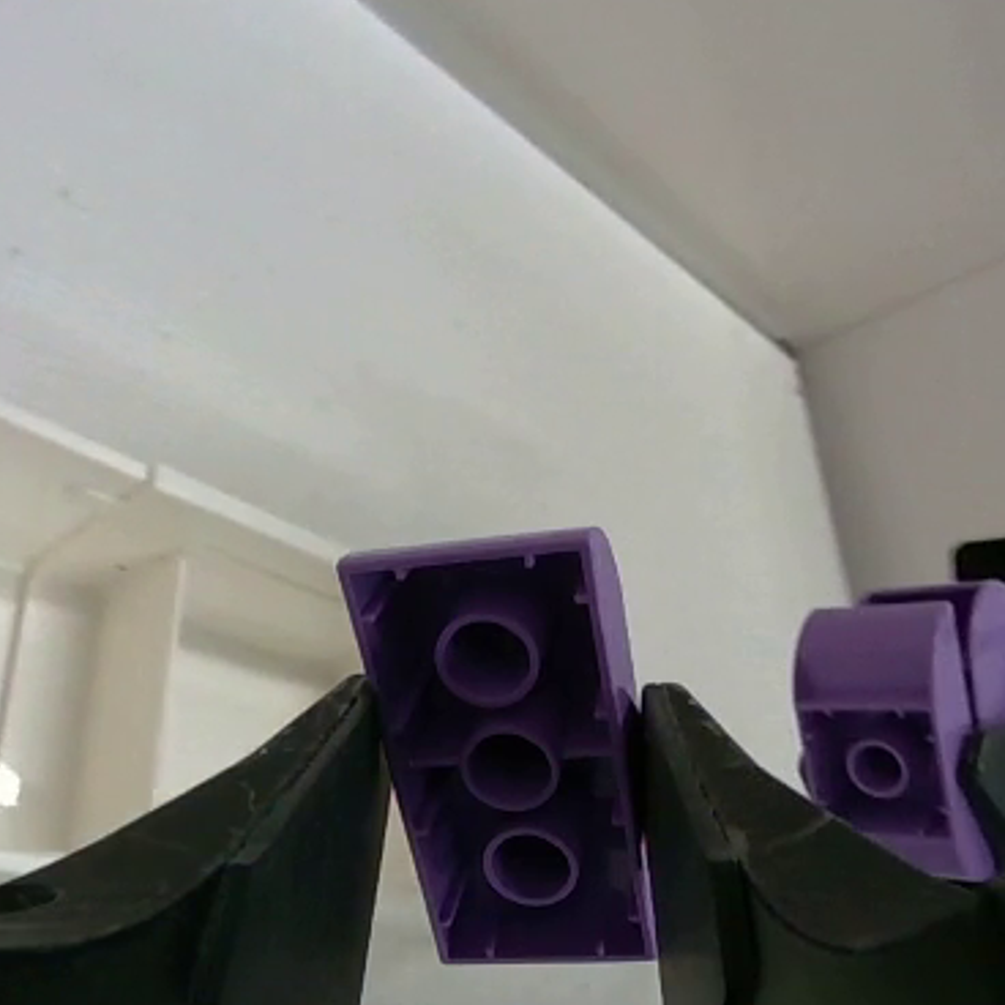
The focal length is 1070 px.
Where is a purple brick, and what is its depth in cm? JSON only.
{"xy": [880, 678], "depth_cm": 22.1}
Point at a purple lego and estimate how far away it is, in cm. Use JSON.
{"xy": [492, 640], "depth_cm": 14.2}
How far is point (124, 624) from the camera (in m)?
0.284
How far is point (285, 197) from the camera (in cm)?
42.1
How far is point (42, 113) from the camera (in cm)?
33.6
